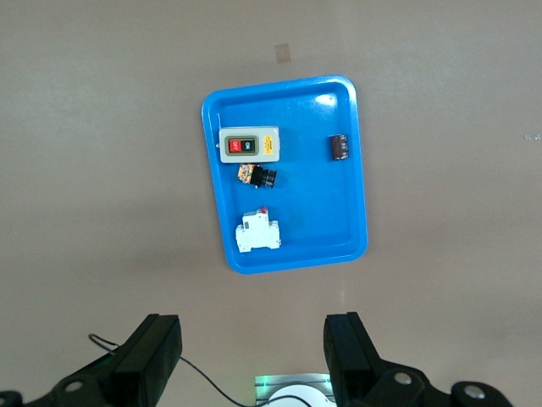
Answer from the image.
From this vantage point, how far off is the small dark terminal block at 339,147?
570 mm
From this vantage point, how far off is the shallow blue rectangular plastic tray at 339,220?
627 mm
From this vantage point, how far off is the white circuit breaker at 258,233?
594 mm
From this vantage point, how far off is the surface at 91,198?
615 mm
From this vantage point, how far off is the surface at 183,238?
633 mm
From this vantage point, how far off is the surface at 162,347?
177 mm
